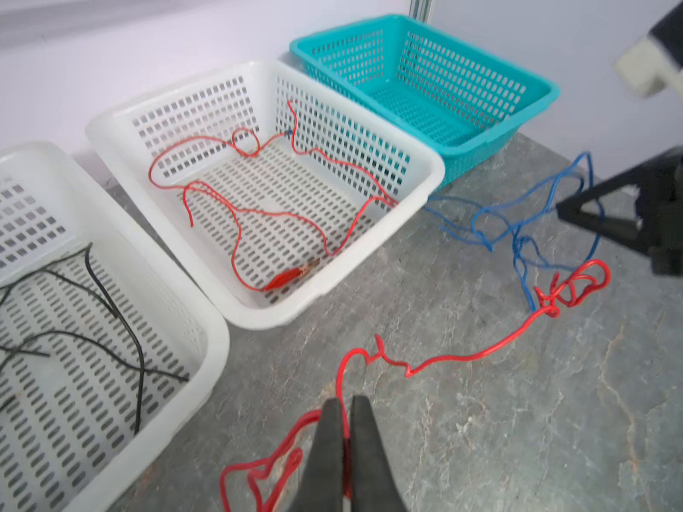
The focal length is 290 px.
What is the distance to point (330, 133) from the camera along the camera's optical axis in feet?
1.30

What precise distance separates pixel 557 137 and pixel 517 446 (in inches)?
20.47

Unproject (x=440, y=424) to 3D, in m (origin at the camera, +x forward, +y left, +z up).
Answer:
(0.267, -0.091, -0.144)

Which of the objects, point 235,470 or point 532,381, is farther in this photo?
point 532,381

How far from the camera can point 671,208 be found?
0.18 metres

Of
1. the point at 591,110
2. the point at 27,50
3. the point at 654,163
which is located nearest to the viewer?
the point at 654,163

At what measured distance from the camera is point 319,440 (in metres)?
0.07

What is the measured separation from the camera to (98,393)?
10.50 inches

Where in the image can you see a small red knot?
[577,284]

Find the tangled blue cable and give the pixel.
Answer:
[515,226]

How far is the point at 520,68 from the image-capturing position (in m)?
0.43

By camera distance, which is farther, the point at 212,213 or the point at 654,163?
the point at 212,213

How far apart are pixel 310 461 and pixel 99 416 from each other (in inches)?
11.57

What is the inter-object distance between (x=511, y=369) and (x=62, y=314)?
47.4cm

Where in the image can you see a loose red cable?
(448,356)

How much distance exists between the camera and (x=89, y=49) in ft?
1.15

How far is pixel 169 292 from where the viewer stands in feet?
0.77

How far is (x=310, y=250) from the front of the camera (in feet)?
1.18

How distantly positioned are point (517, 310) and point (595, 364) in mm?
83

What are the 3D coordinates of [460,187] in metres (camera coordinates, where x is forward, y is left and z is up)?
(0.441, -0.182, 0.098)
